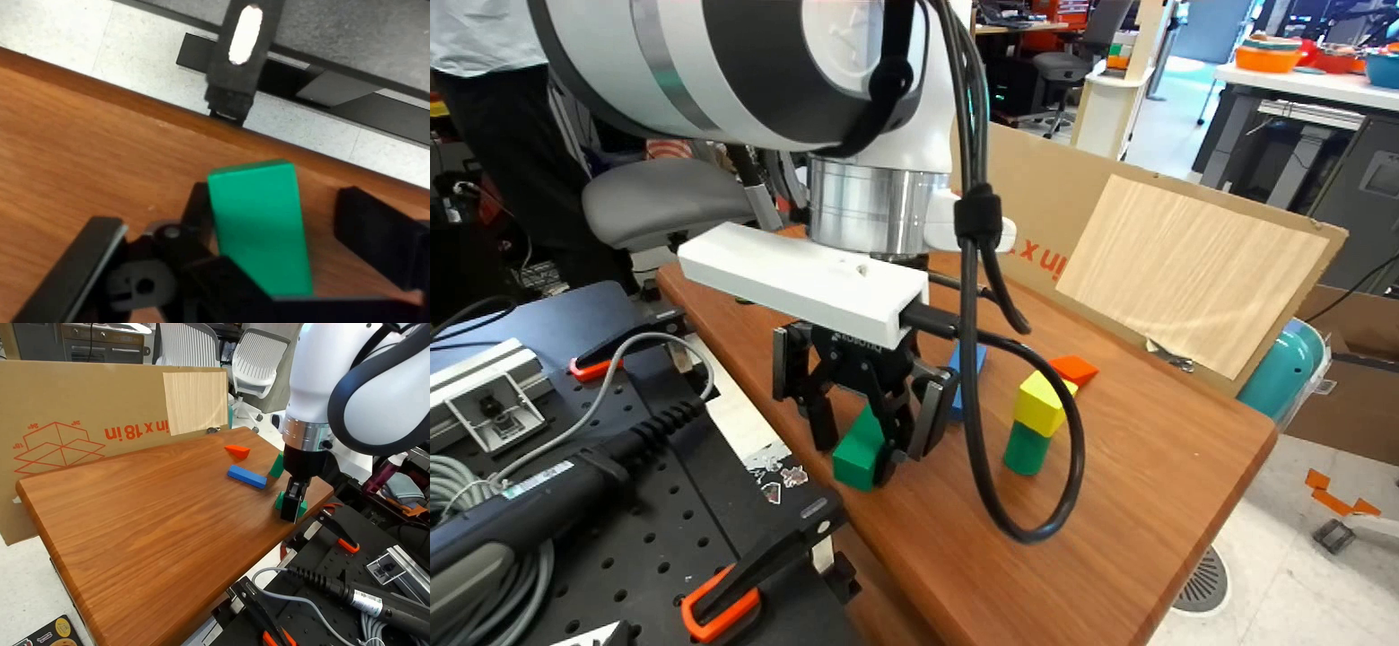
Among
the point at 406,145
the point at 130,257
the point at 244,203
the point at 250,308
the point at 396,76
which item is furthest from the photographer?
the point at 406,145

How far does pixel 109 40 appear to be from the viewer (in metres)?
1.035

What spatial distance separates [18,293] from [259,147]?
0.398 feet

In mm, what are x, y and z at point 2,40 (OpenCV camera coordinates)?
(-548, -312, 1053)

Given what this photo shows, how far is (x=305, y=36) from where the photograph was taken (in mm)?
171

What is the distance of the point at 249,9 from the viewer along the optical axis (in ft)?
0.421

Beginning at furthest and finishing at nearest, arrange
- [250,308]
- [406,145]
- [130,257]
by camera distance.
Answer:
[406,145], [130,257], [250,308]

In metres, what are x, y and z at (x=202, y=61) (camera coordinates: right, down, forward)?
(-0.030, -0.248, 1.017)

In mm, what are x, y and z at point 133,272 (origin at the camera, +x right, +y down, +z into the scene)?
(-21, 29, 107)

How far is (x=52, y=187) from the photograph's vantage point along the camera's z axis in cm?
17.5

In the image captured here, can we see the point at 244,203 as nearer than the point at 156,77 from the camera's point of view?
Yes

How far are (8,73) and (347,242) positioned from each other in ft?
0.506

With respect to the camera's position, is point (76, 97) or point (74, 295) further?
point (76, 97)

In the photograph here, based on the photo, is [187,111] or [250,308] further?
[187,111]

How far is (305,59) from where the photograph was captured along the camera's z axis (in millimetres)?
181

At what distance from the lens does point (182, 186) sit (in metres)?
0.170

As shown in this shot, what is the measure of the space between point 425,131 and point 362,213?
937 mm

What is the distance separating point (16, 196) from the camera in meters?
0.176

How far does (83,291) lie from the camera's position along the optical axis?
92 millimetres

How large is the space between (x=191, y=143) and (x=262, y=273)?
0.200ft

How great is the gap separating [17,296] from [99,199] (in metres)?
0.057

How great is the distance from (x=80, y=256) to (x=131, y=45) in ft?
3.266

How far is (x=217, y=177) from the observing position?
0.135m
